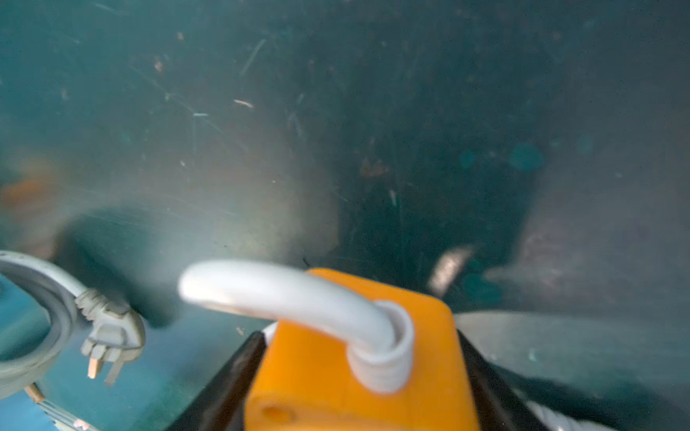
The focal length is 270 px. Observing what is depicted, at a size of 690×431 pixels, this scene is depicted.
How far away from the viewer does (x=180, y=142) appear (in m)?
0.118

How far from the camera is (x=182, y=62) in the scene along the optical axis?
10.0 cm

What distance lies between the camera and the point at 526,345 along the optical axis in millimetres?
97

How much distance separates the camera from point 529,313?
0.299ft

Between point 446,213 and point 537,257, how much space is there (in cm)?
3.0

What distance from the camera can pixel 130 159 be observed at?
13.6cm

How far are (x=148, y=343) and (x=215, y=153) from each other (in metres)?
0.197

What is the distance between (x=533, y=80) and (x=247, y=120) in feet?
0.301

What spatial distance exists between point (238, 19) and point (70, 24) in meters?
0.090

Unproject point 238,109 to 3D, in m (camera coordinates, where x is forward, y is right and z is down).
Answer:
(0.100, -0.040, -0.038)

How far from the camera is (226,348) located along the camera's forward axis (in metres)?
0.180

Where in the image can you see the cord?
(281, 293)

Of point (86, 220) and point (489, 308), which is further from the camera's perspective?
point (86, 220)

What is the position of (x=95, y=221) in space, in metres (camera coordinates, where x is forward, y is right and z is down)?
(0.176, -0.163, 0.003)

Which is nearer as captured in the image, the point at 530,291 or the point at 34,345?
the point at 530,291

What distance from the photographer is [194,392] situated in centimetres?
23.4

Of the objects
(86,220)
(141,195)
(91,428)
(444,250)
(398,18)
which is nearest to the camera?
(398,18)

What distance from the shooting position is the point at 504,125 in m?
0.071
